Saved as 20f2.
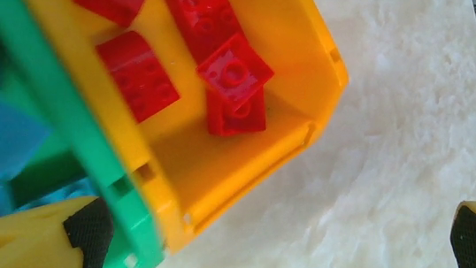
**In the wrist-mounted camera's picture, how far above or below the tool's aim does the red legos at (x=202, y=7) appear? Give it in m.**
0.024 m up

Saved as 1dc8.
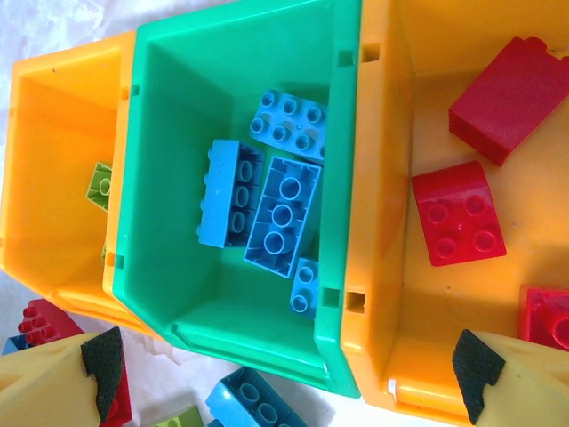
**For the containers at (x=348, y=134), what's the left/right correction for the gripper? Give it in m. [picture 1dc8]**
0.023 m to the right

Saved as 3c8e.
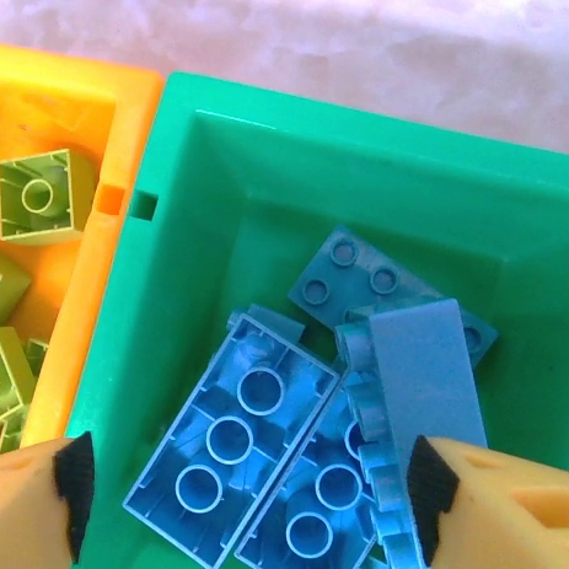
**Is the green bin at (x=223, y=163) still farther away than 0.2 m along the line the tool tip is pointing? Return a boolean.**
false

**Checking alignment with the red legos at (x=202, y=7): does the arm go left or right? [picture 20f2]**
left

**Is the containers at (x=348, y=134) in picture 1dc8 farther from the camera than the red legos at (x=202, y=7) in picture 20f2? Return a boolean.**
false

